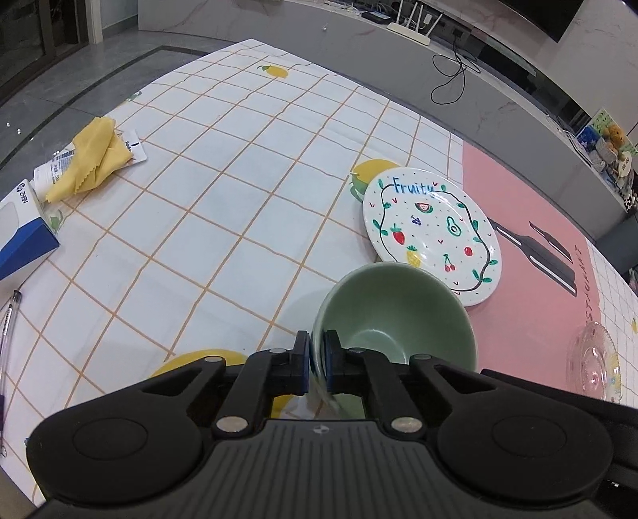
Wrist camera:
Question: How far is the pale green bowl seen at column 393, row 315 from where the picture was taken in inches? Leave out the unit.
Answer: 7

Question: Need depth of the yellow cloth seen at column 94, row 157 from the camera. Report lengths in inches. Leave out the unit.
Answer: 7

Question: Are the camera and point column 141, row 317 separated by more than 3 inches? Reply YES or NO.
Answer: YES

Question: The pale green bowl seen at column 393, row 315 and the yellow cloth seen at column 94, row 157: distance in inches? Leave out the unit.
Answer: 10

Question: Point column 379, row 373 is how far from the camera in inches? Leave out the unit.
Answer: 3

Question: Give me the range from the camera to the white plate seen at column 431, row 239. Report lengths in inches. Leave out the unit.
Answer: 10

